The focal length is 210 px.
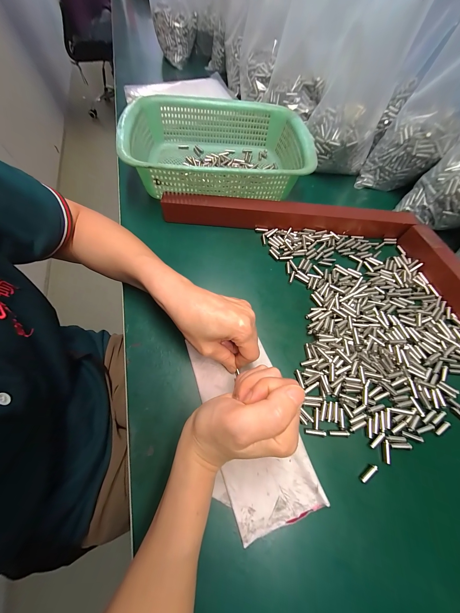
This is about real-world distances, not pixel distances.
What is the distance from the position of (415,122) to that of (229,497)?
0.570m

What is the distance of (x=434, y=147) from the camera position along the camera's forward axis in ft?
1.115

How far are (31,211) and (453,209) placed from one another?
554mm

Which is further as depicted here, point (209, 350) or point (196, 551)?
point (209, 350)

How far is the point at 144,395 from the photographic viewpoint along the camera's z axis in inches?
9.08

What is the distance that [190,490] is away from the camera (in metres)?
0.145

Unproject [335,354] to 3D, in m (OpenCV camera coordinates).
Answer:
(0.127, 0.057, 0.253)

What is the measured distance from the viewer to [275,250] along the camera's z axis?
0.331 m

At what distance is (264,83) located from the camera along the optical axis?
46.6cm

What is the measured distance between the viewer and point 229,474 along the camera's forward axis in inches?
7.95

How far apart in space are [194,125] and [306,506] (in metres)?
0.590

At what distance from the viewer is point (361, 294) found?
0.979 ft

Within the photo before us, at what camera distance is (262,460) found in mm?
208

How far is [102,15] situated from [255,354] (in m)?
2.130

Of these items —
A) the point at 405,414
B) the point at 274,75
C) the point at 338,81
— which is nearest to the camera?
the point at 405,414

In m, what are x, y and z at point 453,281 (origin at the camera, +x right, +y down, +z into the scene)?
(0.310, -0.035, 0.293)

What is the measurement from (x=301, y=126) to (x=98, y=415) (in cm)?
59.1

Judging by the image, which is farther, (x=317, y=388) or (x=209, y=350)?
(x=317, y=388)

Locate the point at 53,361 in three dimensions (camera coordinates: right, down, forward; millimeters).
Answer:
(-209, 66, 250)

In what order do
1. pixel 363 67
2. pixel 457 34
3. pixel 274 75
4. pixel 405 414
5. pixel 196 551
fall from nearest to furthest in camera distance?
pixel 196 551
pixel 405 414
pixel 457 34
pixel 363 67
pixel 274 75

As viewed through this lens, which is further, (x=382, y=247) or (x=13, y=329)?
(x=382, y=247)

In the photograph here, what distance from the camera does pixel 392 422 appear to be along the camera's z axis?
22.9 cm

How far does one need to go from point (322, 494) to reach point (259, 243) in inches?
12.34
